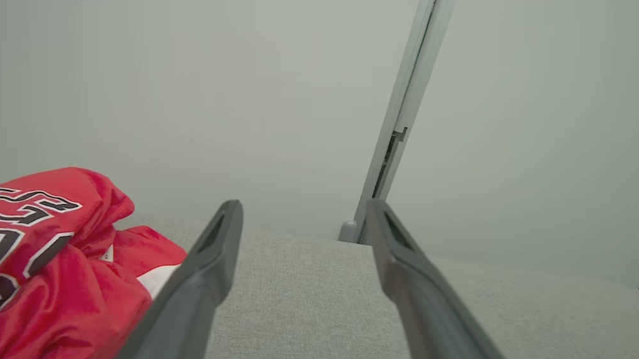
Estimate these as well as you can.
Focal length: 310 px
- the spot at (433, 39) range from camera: 0.639 meters
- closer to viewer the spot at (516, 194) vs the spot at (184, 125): the spot at (184, 125)
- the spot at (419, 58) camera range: 0.658 meters
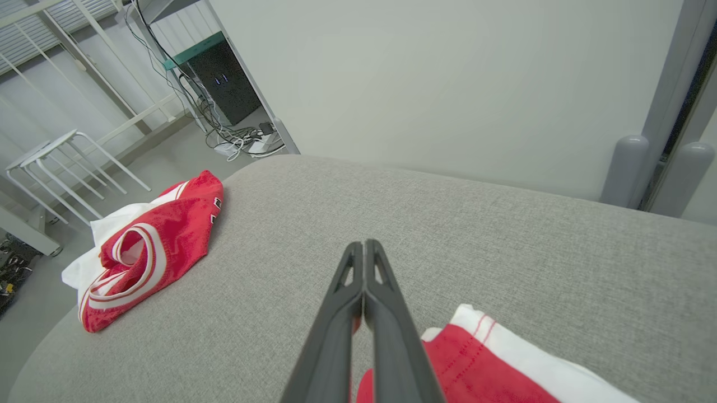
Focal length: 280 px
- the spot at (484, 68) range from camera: 0.449 meters
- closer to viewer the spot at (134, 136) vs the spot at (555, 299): the spot at (555, 299)
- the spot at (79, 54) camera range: 1.741 meters
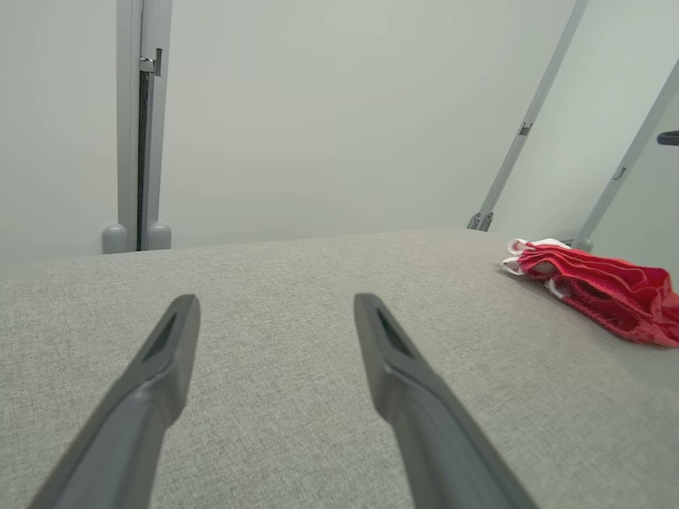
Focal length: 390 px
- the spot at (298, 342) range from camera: 0.246 meters
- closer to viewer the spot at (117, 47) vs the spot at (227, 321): the spot at (227, 321)
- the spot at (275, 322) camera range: 0.260 meters
